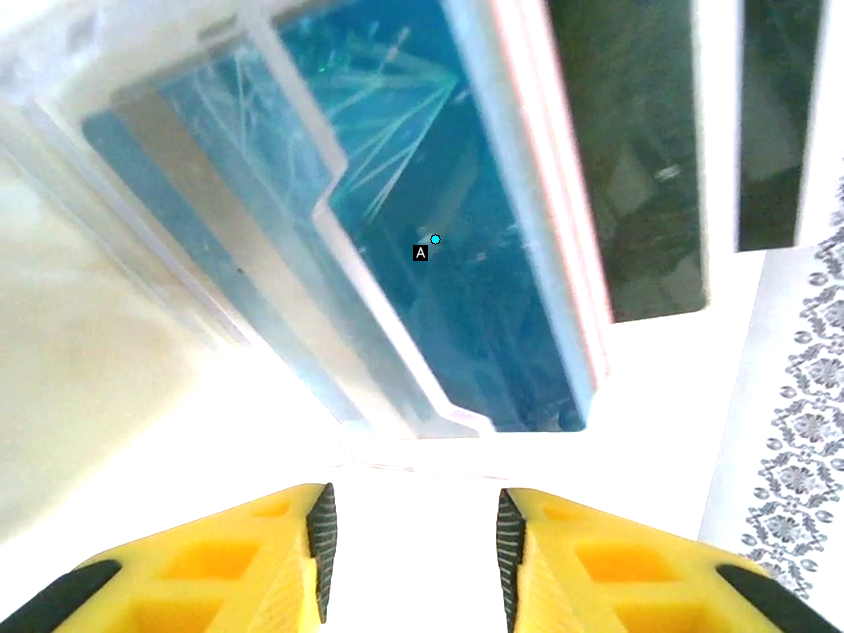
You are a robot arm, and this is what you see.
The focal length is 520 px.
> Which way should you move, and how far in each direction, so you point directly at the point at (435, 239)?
Right 0.2 centimetres, up 5.0 centimetres
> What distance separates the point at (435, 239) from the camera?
Approx. 7.4 centimetres
